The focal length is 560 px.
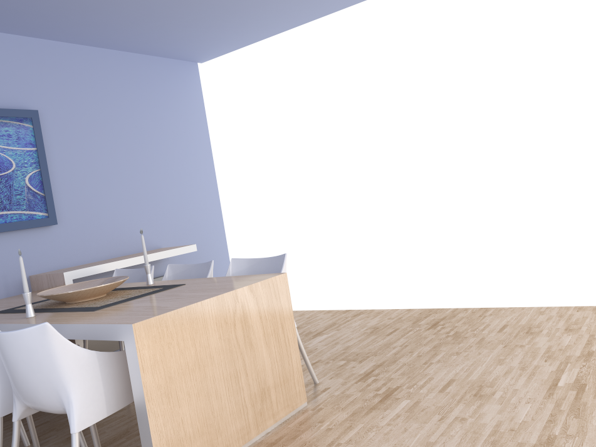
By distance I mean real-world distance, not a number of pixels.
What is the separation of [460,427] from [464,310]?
215cm

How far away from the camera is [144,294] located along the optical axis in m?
2.96

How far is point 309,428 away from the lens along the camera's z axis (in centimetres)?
267

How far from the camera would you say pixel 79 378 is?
211 cm

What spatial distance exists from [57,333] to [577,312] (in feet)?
11.2

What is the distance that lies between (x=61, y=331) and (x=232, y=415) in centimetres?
84

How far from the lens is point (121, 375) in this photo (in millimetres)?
2259

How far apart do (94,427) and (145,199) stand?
2.85 m

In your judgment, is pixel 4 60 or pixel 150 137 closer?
pixel 4 60

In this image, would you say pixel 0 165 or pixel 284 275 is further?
pixel 0 165

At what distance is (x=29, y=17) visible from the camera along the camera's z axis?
402 centimetres

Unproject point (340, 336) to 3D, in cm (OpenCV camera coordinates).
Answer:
(33, 87, 427)

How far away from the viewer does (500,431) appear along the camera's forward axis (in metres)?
2.33

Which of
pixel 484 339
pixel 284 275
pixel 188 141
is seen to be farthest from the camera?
pixel 188 141

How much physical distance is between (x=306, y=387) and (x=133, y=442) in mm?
987

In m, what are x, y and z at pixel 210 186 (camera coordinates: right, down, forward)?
(-0.92, -0.39, 5.88)

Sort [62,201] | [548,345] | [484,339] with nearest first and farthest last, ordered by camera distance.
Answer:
[548,345] → [484,339] → [62,201]

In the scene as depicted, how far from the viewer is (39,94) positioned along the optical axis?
14.5 feet

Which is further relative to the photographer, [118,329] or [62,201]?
[62,201]

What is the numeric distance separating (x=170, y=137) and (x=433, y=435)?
13.2 ft

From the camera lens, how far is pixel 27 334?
206 cm

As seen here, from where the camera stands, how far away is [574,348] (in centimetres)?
318

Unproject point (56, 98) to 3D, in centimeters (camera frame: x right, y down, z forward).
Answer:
(-197, -102, 455)
